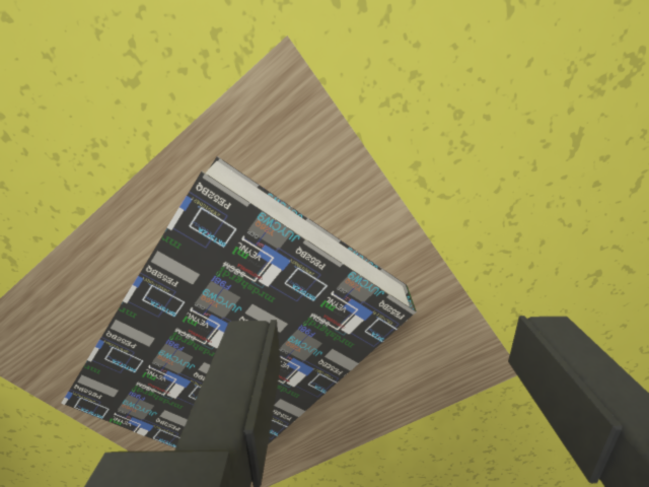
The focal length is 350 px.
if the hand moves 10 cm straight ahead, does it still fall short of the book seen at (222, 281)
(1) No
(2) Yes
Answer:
(1) No
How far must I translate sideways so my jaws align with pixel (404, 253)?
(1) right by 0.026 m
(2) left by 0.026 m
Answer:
(1) right by 0.026 m
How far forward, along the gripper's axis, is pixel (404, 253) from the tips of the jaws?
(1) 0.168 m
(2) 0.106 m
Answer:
(2) 0.106 m
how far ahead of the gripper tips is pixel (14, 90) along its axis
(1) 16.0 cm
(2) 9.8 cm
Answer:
(2) 9.8 cm
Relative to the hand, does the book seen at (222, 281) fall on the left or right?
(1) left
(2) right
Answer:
(1) left
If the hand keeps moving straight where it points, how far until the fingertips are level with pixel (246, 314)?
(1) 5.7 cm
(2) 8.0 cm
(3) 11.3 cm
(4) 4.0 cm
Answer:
(2) 8.0 cm
